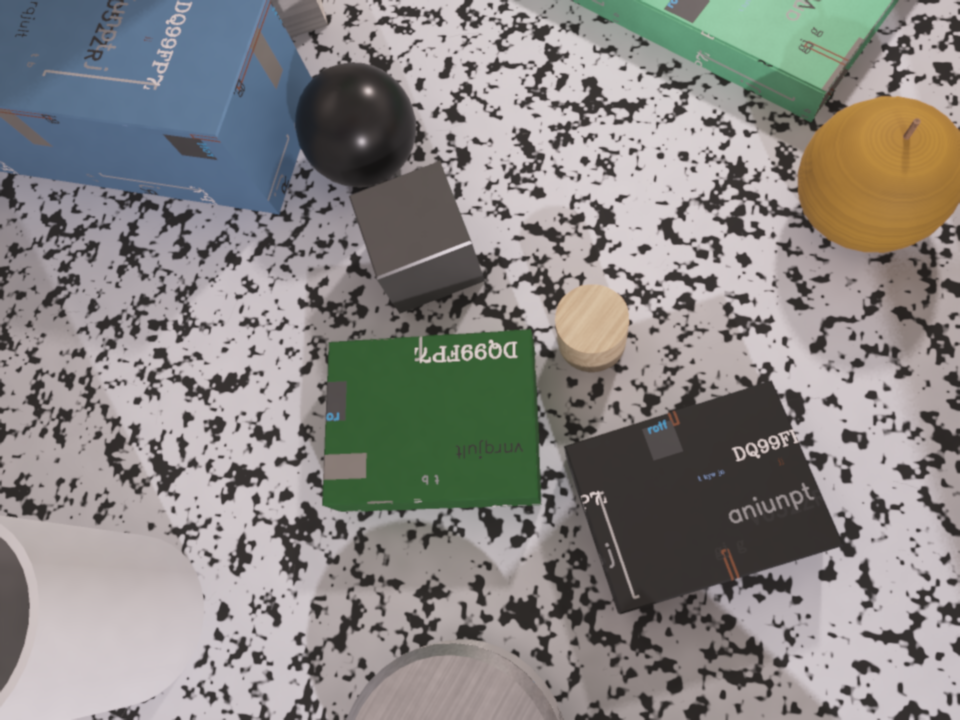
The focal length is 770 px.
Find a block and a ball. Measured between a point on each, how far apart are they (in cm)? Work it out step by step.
Block: pixel (416, 238), depth ~ 32.9 cm
Ball: pixel (355, 124), depth ~ 34.0 cm
Difference in the image plane ~ 5.9 cm
Depth difference = 34.0 - 32.9 = 1.1 cm
Distance = sqrt(difference in the image plane**2 + depth difference**2) = sqrt(5.9**2 + 1.1**2) = 6.0 cm
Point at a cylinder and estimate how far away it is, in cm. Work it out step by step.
Location: (592, 327)
Opposite edges: (592, 284), (592, 371)
Span in the image = 371 - 284 = 87 px
True span ~ 3.8 cm
Depth = focal length * true span / span in the image = 770 * 3.8 / 87 = 33.6 cm
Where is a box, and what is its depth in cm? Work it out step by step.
Location: (699, 497)
Opposite edges: (590, 531), (807, 463)
Span in the image = sqrt((807 - 590)**2 + (531 - 463)**2) = 227 px
True span ~ 8.7 cm
Depth = focal length * true span / span in the image = 770 * 8.7 / 227 = 29.5 cm
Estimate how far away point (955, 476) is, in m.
0.313
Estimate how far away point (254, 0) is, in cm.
34.4
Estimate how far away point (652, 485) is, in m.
0.301
